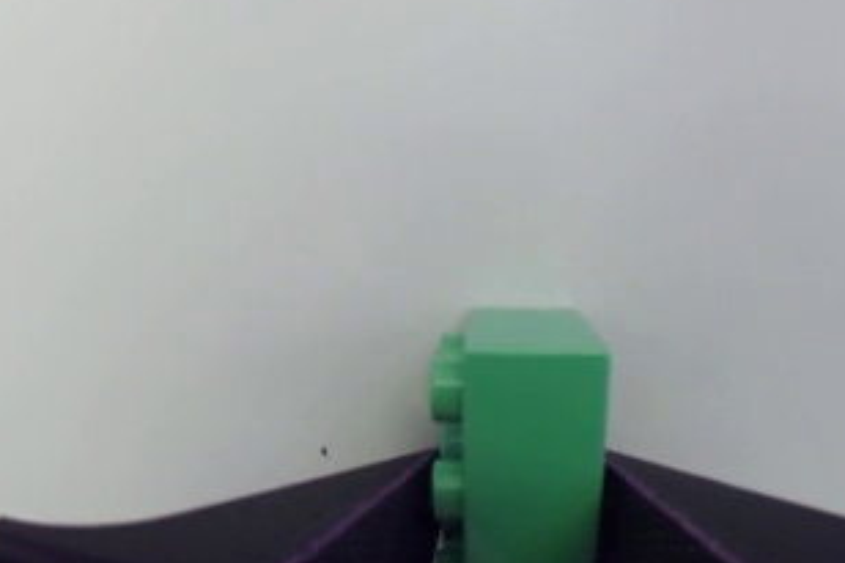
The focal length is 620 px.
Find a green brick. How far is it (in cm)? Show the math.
Location: (522, 369)
Edge pixels: (434, 509), (596, 509)
Apparent size = 596 − 434 = 162 px
Actual size ≈ 2.4 cm
Distance from the camera = focal length × actual size / apparent size = 620 × 2.4 / 162 = 9.2 cm
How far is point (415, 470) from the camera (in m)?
0.090
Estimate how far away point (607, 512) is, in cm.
9.0
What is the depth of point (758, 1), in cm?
10.1
